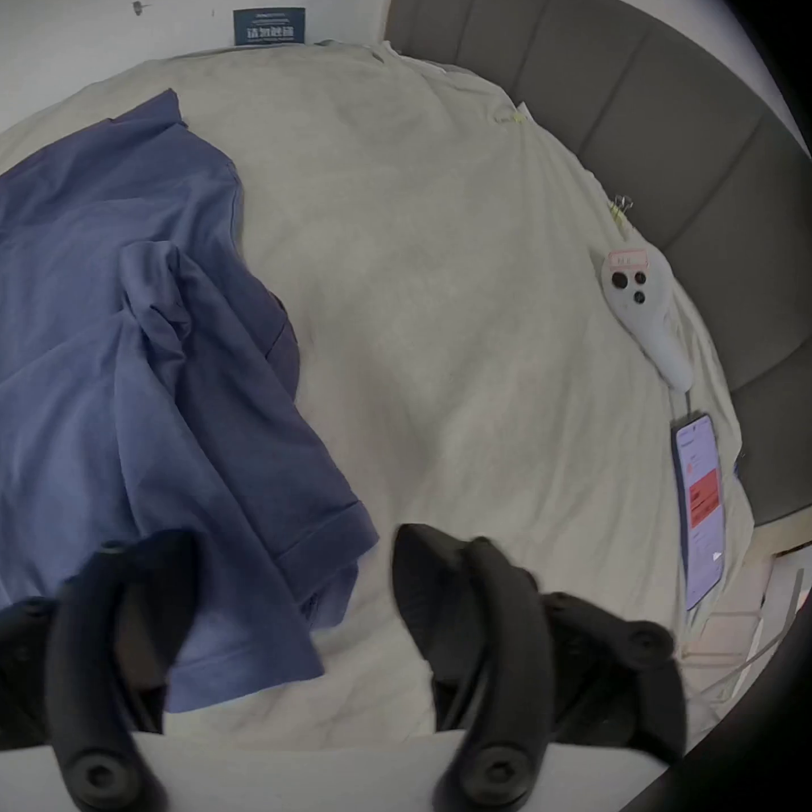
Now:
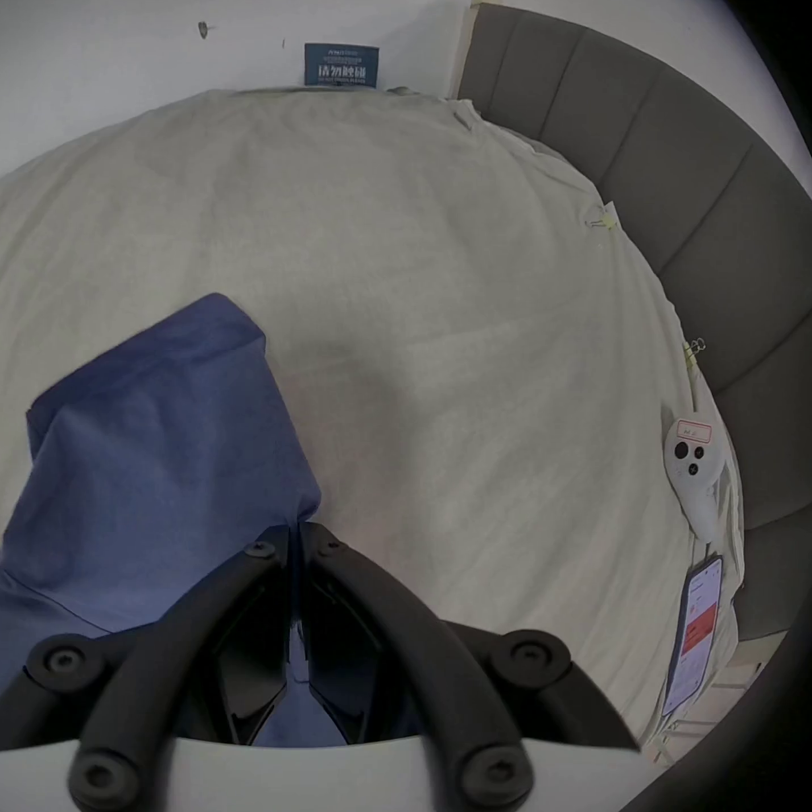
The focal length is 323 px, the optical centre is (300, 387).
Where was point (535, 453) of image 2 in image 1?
[426, 258]
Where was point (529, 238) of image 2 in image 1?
[424, 123]
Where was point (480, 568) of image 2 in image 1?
[375, 357]
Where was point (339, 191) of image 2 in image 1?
[243, 106]
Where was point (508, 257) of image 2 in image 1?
[397, 132]
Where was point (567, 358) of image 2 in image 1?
[459, 194]
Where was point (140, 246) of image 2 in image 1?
hidden
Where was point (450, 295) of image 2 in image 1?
[331, 154]
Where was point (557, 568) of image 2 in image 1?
[482, 371]
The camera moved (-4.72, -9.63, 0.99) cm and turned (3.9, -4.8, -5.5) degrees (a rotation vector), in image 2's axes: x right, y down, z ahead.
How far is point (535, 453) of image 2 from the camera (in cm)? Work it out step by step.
In image 1: (426, 258)
Lens distortion: too large to triangulate
Depth by eye: about 16.0 cm
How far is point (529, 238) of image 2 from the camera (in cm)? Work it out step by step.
In image 1: (424, 123)
Lens distortion: too large to triangulate
Depth by eye: about 23.6 cm
